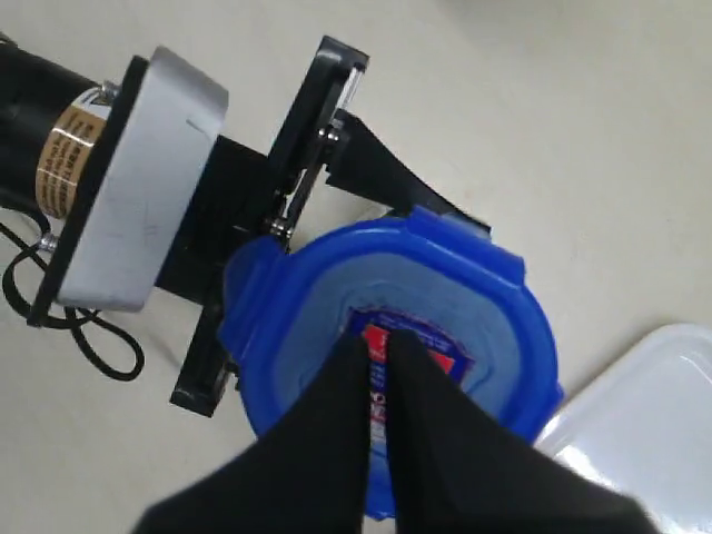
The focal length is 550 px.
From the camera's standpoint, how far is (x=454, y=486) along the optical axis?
59mm

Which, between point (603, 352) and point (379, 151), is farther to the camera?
point (603, 352)

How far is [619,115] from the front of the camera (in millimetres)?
346

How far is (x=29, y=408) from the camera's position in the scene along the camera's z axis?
34.2 centimetres

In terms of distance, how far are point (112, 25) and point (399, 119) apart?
20.3 centimetres

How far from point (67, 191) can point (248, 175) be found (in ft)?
0.18

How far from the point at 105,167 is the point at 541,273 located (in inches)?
10.29

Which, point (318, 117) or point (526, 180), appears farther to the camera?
point (526, 180)

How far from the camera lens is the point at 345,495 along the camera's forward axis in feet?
0.20

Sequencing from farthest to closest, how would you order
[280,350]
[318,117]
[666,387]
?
[666,387], [318,117], [280,350]

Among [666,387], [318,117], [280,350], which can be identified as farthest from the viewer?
[666,387]

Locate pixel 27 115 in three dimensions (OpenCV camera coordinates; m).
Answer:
(-0.098, -0.039, 0.166)

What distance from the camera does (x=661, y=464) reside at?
319 millimetres

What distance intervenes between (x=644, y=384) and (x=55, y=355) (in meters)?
0.36

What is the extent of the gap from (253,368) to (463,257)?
0.211 feet

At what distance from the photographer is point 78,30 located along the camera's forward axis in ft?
1.22

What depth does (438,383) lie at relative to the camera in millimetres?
91

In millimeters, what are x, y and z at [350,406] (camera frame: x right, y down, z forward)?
(-1, 25, 84)

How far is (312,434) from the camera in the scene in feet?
0.24

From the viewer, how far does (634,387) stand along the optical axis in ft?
1.06

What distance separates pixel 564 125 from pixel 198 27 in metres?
0.25

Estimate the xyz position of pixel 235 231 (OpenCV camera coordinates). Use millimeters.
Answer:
(-40, -4, 186)

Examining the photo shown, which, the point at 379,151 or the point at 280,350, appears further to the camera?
the point at 379,151
